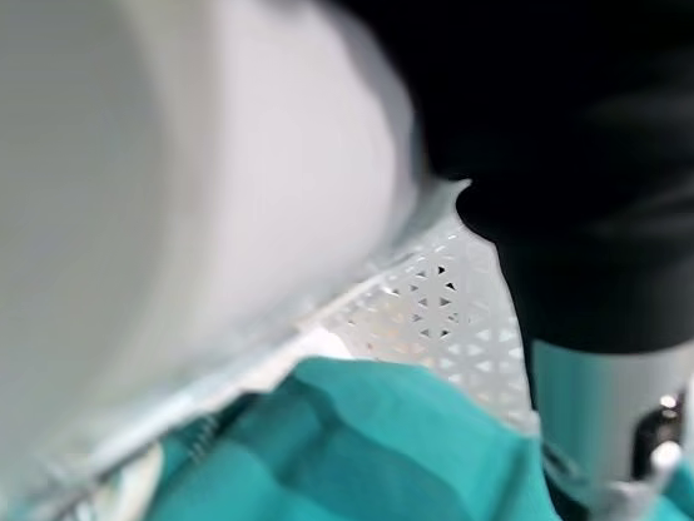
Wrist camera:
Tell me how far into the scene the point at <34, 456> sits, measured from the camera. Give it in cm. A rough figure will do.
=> Approx. 6cm.
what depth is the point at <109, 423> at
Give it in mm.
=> Approx. 66mm.
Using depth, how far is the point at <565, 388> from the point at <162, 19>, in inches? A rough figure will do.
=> Approx. 3in.
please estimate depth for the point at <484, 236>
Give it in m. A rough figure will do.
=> Approx. 0.07m.
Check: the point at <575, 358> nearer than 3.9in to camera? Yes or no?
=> Yes.
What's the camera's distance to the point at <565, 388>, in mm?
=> Approx. 65mm.
